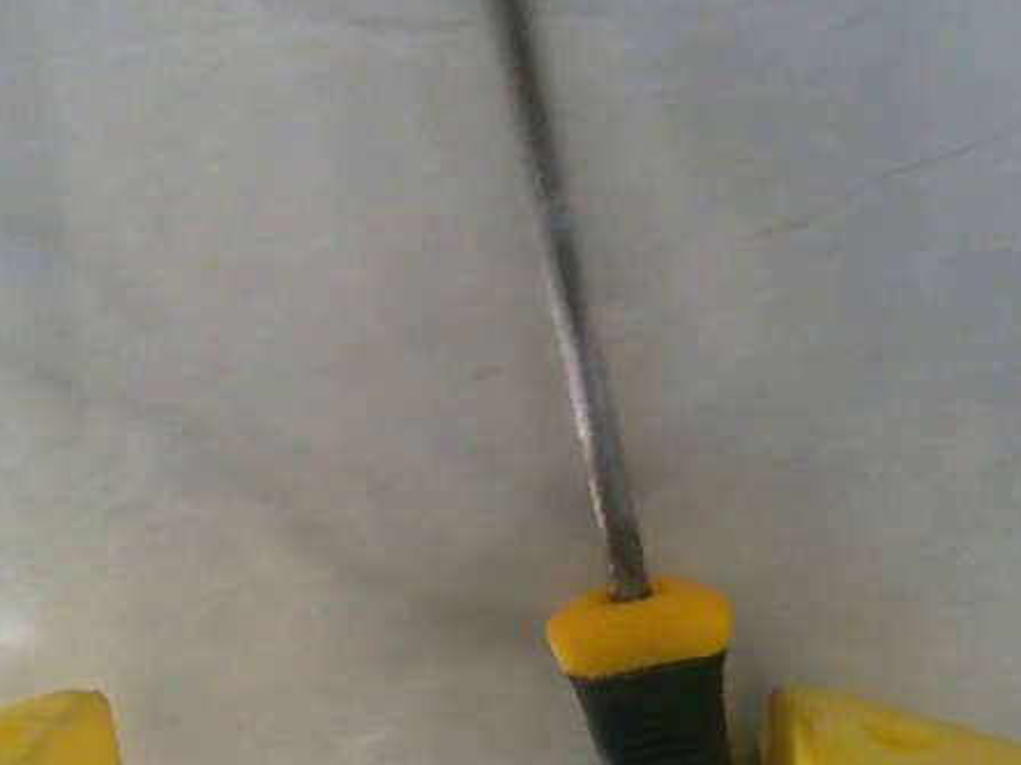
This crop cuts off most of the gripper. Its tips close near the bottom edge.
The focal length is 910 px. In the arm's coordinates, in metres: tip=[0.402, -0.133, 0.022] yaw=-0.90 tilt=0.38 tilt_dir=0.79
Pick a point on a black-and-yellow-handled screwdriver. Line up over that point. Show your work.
Black-and-yellow-handled screwdriver: pixel (653, 733)
Where the gripper would land: (435, 730)
Offset right in the image ~ 0.022 m
Offset up in the image ~ 0.003 m
Image right, in the arm's axes = (cos(yaw), sin(yaw)) = (cos(-0.90), sin(-0.90)) = (0.622, -0.783)
Image up, in the arm's axes = (-sin(yaw), cos(yaw)) = (0.783, 0.622)
Move = offset right * image right + offset up * image up = 0.022 * (0.622, -0.783) + 0.003 * (0.783, 0.622) = (0.016, -0.015) m
Target = tip + move = (0.402, -0.133) + (0.016, -0.015) = (0.418, -0.148) m
Distance to move = sqrt(0.016**2 + (-0.015)**2) = 0.022 m
Lined up already (within 0.02 m)? 0.022 >= 0.02, so no
